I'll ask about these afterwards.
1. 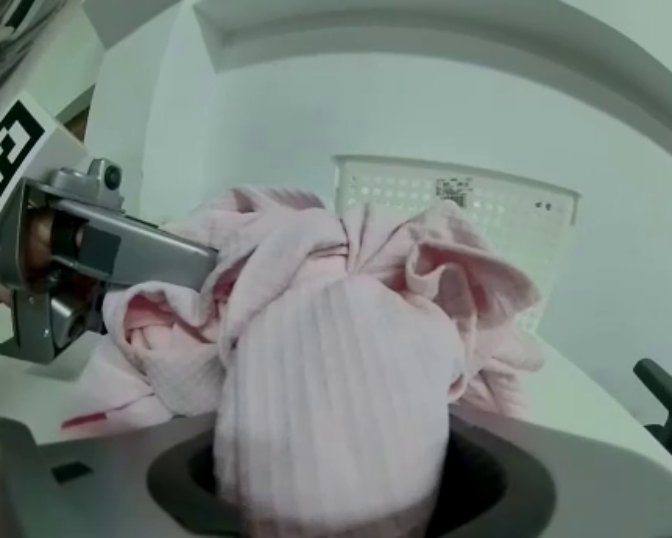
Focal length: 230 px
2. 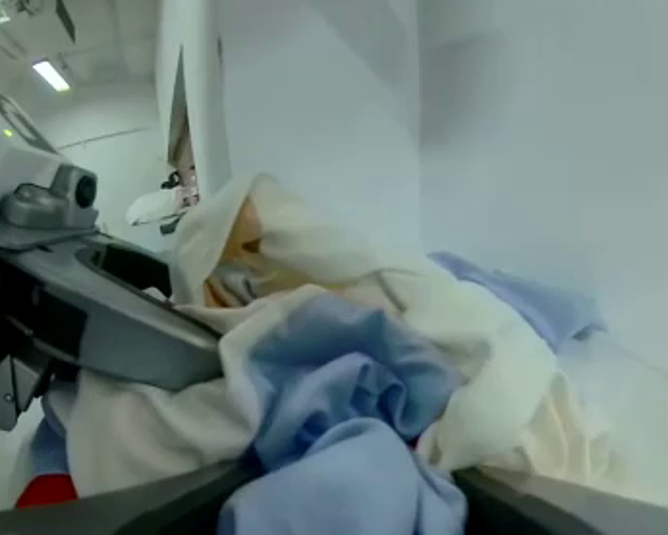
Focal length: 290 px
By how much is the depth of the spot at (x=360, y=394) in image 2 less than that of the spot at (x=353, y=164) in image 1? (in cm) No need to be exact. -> 20
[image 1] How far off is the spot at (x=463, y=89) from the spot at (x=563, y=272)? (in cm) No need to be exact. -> 50
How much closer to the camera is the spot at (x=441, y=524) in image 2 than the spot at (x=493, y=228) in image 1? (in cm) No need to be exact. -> 19
